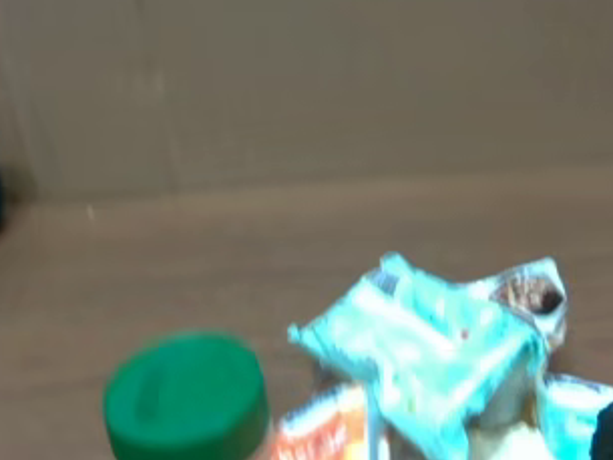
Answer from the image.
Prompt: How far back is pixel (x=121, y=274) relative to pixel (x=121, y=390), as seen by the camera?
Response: Estimated 24.5 centimetres.

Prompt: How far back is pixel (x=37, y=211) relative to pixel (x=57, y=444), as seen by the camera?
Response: Estimated 27.6 centimetres.

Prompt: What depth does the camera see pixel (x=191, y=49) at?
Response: Around 57.7 centimetres.

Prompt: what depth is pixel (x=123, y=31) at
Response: Pixel (x=123, y=31) sits about 57.2 centimetres away.

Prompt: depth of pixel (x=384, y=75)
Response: 58.2 centimetres from the camera.

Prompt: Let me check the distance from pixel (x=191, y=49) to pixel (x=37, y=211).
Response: About 22.4 centimetres apart.

